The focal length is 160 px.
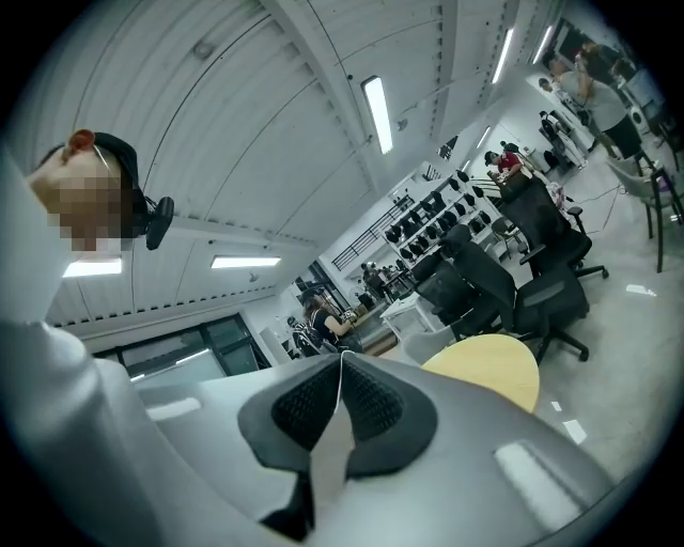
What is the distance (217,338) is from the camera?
278.7 centimetres

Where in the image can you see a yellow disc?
[486,368]

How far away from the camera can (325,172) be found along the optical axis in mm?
2127

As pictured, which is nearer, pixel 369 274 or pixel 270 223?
pixel 270 223

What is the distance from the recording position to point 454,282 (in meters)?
1.502

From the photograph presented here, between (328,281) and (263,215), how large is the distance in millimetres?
6199

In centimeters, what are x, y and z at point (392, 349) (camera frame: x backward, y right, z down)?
(-277.2, 96.8, 141.0)

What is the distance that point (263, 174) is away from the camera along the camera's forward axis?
154.3cm

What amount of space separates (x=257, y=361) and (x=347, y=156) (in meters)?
4.398

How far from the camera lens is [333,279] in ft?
27.024

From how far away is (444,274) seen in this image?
1.600 metres

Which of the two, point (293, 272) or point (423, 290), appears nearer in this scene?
point (423, 290)

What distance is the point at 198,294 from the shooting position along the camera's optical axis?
92.06 inches

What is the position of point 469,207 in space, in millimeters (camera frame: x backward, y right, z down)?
(-2343, 2329, -1202)

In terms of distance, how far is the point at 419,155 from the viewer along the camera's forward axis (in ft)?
9.854

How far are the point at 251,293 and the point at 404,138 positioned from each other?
4762mm

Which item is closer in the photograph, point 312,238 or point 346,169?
point 346,169

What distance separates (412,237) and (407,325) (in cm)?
184.6
